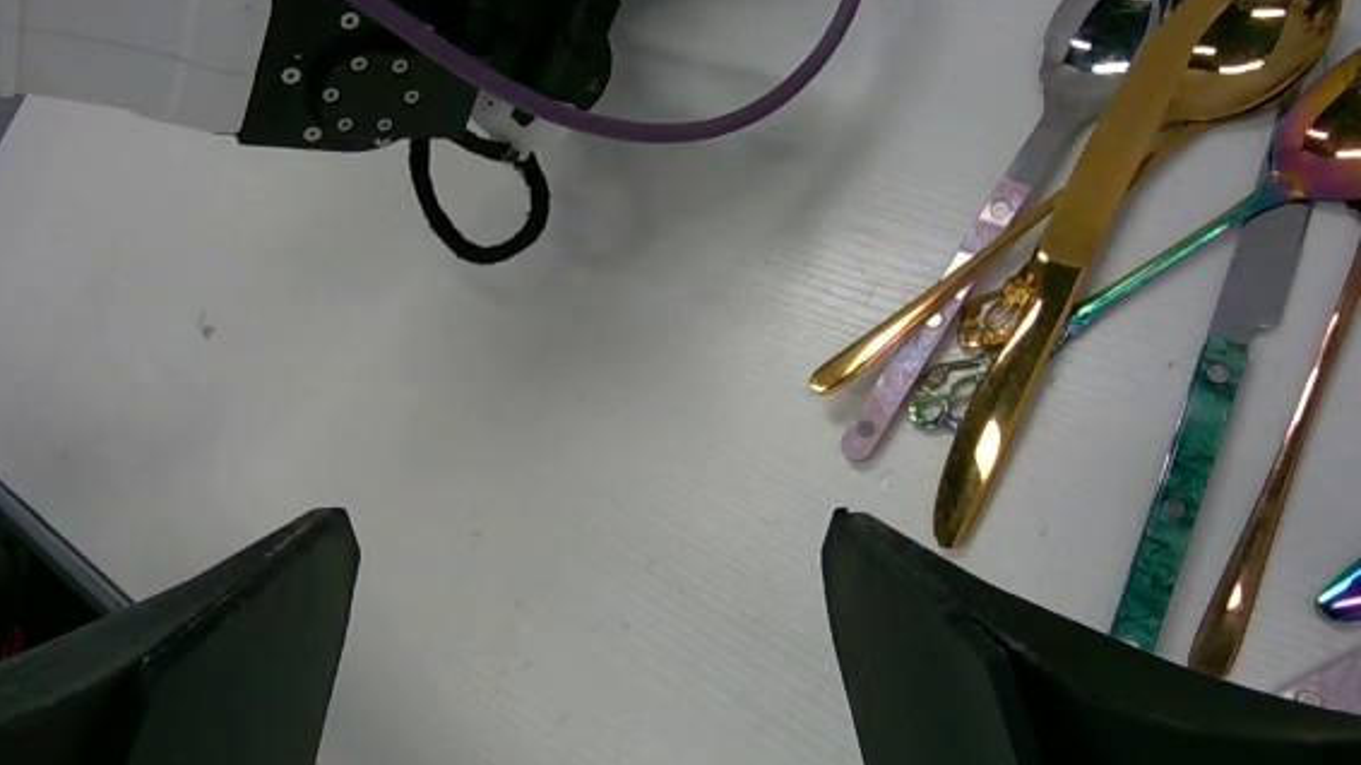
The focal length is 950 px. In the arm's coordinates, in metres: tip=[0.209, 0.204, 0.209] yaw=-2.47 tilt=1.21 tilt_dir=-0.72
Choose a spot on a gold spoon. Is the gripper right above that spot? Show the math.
Gold spoon: at (1261, 46)
Going straight down, the gripper lands at: (844, 626)
Gap right in the image: about 0.153 m
Gap up in the image: about 0.176 m
Image right, in the arm's axes = (cos(yaw), sin(yaw)) = (cos(-2.47), sin(-2.47)) = (-0.783, -0.622)
Image up, in the arm's axes = (-sin(yaw), cos(yaw)) = (0.622, -0.783)
Move = gap right * image right + gap up * image up = 0.153 * (-0.783, -0.622) + 0.176 * (0.622, -0.783) = (-0.010, -0.233) m
Goal = tip + move = (0.209, 0.204) + (-0.010, -0.233) = (0.199, -0.029) m
Length of the move = sqrt((-0.010)^2 + (-0.233)^2) = 0.233 m
Lined up (within 0.02 m)? 0.233 >= 0.02, so no
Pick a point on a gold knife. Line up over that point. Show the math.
Gold knife: at (1128, 126)
Going straight down, the gripper lands at: (844, 626)
Gap right in the image: about 0.113 m
Gap up in the image: about 0.161 m
Image right, in the arm's axes = (cos(yaw), sin(yaw)) = (cos(-2.47), sin(-2.47)) = (-0.783, -0.622)
Image up, in the arm's axes = (-sin(yaw), cos(yaw)) = (0.622, -0.783)
Move = gap right * image right + gap up * image up = 0.113 * (-0.783, -0.622) + 0.161 * (0.622, -0.783) = (0.012, -0.196) m
Goal = tip + move = (0.209, 0.204) + (0.012, -0.196) = (0.221, 0.008) m
Length of the move = sqrt(0.012^2 + (-0.196)^2) = 0.196 m
Lined up before moving (within 0.02 m)? 0.196 >= 0.02, so no
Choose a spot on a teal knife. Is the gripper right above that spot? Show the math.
Teal knife: at (1268, 256)
Going straight down, the gripper lands at: (844, 626)
Gap right in the image: about 0.146 m
Gap up in the image: about 0.111 m
Image right, in the arm's axes = (cos(yaw), sin(yaw)) = (cos(-2.47), sin(-2.47)) = (-0.783, -0.622)
Image up, in the arm's axes = (-sin(yaw), cos(yaw)) = (0.622, -0.783)
Move = gap right * image right + gap up * image up = 0.146 * (-0.783, -0.622) + 0.111 * (0.622, -0.783) = (-0.045, -0.178) m
Goal = tip + move = (0.209, 0.204) + (-0.045, -0.178) = (0.164, 0.026) m
Length of the move = sqrt((-0.045)^2 + (-0.178)^2) = 0.184 m
Lined up (within 0.02 m)? 0.184 >= 0.02, so no
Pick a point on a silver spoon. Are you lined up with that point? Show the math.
Silver spoon: at (1116, 3)
Going straight down, the gripper lands at: (844, 626)
Gap right in the image: about 0.115 m
Gap up in the image: about 0.206 m
Image right, in the arm's axes = (cos(yaw), sin(yaw)) = (cos(-2.47), sin(-2.47)) = (-0.783, -0.622)
Image up, in the arm's axes = (-sin(yaw), cos(yaw)) = (0.622, -0.783)
Move = gap right * image right + gap up * image up = 0.115 * (-0.783, -0.622) + 0.206 * (0.622, -0.783) = (0.038, -0.233) m
Goal = tip + move = (0.209, 0.204) + (0.038, -0.233) = (0.247, -0.029) m
Length of the move = sqrt(0.038^2 + (-0.233)^2) = 0.236 m
Lined up (within 0.02 m)? 0.236 >= 0.02, so no
